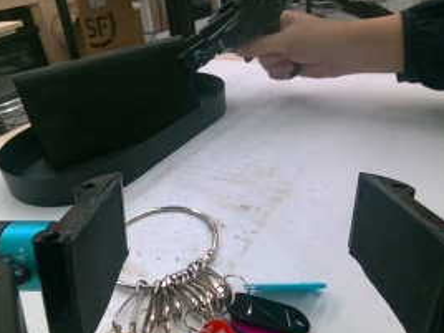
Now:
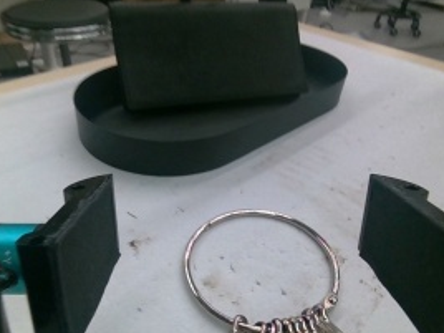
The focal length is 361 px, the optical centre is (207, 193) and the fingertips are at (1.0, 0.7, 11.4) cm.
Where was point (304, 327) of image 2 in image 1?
[186, 274]
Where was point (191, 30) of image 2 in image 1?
[88, 83]
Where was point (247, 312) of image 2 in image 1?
[149, 278]
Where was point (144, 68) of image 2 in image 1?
[54, 123]
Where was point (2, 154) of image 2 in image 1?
out of view
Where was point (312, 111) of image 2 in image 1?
[202, 123]
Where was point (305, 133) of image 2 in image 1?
[197, 141]
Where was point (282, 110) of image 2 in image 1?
[176, 126]
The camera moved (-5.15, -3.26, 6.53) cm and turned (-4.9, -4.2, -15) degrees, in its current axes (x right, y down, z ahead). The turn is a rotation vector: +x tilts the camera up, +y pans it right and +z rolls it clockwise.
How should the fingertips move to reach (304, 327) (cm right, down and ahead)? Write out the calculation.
Match in image 1: (186, 274)
Lens distortion: small
With the camera's turn undone = (186, 274) rotated by (4.9, 4.2, 15) degrees = (196, 238)
Shift in x = 196 - 304 = -108 px
Pixels from centre = 196 - 207 = -11 px
Depth = (focal length * move right - pixels from centre * move ahead) / shift = (361 * (-5.15) - (-11) * 6.53) / (-108) = (-1859.15 - (-71.83)) / (-108) = -1787.32 / (-108) = 16.5 cm
Right of the camera = (x - centre x) * depth / focal length = (304 - 207) * 16.5 / 361 = 4.4 cm
Down from the camera = (y - centre y) * depth / focal length = (327 - 193) * 16.5 / 361 = 6.1 cm
From the fingertips = (right, down, depth) - fingertips = (4.4, 6.1, 16.5) - (1.0, 0.7, 11.4) = (3.4, 5.4, 5.1) cm
Is that point where the fingertips would close? no
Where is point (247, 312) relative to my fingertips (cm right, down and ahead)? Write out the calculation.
Match in image 1: (149, 278)
Lens distortion: small
With the camera's turn undone = (149, 278) rotated by (4.9, 4.2, 15) degrees = (161, 232)
Shift in x = 161 - 247 = -86 px
Pixels from centre = 161 - 207 = -46 px
Depth = (focal length * move right - pixels from centre * move ahead) / shift = (361 * (-5.15) - (-46) * 6.53) / (-86) = (-1859.15 - (-300.38)) / (-86) = -1558.77 / (-86) = 18.1 cm
Right of the camera = (x - centre x) * depth / focal length = (247 - 207) * 18.1 / 361 = 2.0 cm
Down from the camera = (y - centre y) * depth / focal length = (312 - 193) * 18.1 / 361 = 6.0 cm
From the fingertips = (right, down, depth) - fingertips = (2.0, 6.0, 18.1) - (1.0, 0.7, 11.4) = (1.0, 5.3, 6.7) cm
Is that point where the fingertips would close? no
